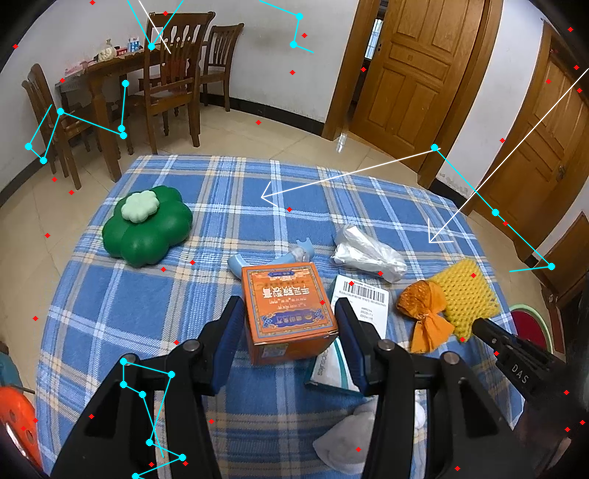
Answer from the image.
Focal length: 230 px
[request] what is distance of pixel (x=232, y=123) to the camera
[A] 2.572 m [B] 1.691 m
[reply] B
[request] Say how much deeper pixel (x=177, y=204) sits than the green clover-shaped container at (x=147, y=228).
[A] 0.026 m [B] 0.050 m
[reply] A
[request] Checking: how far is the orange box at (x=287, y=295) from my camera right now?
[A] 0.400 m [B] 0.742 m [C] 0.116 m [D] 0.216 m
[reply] C
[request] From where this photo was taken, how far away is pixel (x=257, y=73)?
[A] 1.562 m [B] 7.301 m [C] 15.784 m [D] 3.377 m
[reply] A
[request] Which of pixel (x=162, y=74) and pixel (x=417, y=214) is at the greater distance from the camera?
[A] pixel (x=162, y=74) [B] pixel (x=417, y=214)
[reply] A
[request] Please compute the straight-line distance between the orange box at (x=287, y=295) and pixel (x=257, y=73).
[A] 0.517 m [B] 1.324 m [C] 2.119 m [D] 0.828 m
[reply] C
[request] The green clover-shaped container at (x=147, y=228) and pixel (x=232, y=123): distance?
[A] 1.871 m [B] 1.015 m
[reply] A
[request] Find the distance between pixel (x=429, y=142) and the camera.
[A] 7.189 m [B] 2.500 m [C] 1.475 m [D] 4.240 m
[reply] C
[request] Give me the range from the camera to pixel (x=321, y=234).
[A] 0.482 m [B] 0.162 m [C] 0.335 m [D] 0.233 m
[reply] D
